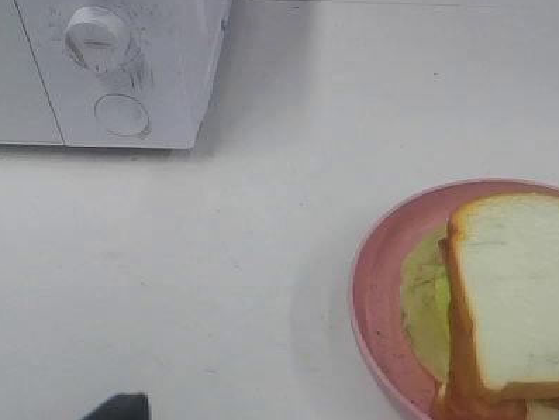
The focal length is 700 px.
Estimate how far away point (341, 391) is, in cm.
40.3
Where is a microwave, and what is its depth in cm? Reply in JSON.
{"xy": [88, 47], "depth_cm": 43.3}
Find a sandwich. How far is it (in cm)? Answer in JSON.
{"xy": [525, 307], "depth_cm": 38.0}
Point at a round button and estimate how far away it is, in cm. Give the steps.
Location: (121, 116)
Endpoints: (96, 115), (147, 115)
Size in the image = 147 - 96 = 51 px
Actual size: about 3.5 cm
Depth = focal length * actual size / size in the image = 700 * 3.5 / 51 = 48.0 cm
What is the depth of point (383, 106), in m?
0.586
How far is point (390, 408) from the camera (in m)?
0.397
